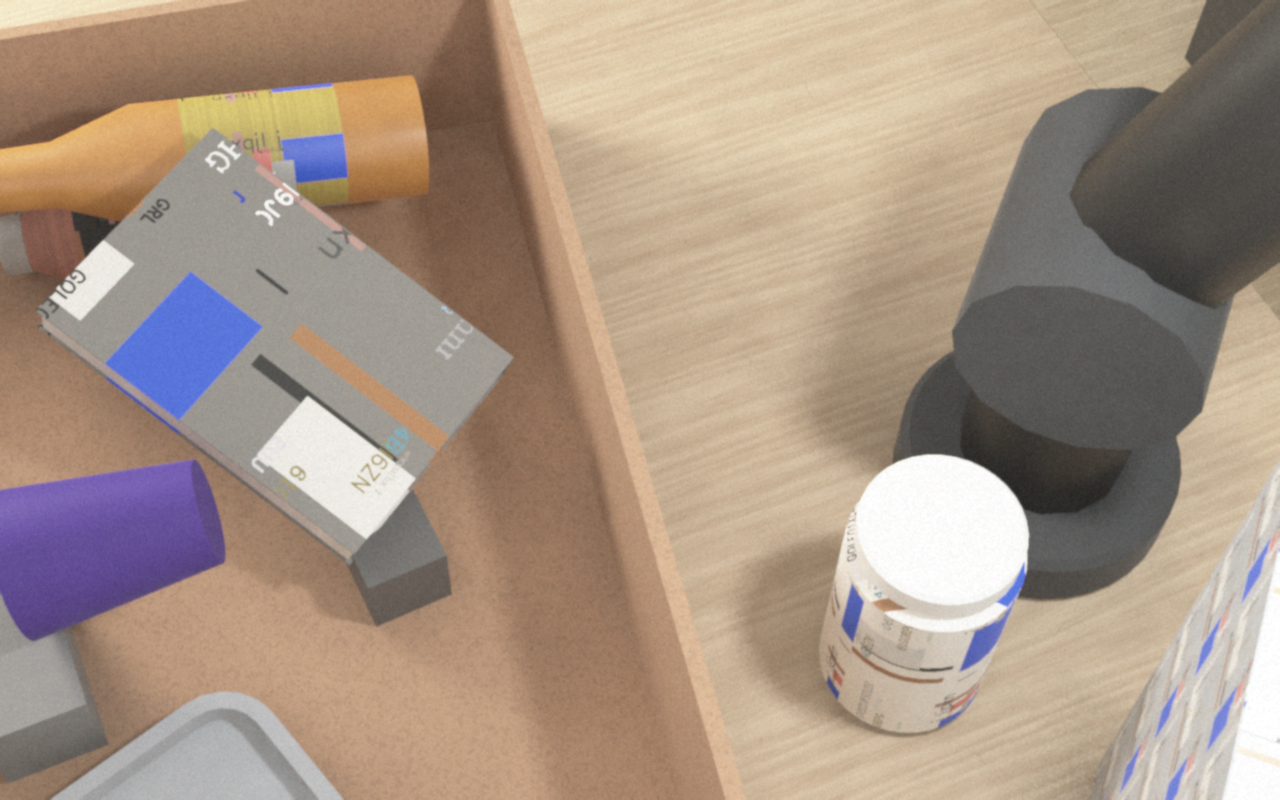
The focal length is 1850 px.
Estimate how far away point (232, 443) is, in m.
0.816
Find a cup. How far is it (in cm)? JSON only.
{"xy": [103, 542], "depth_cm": 75.9}
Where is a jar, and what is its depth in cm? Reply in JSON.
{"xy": [922, 592], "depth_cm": 73.2}
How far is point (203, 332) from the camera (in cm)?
82.9
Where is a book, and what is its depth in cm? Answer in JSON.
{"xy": [275, 343], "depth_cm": 83.6}
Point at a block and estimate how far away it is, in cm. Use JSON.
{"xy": [401, 564], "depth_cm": 83.1}
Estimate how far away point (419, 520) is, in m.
0.844
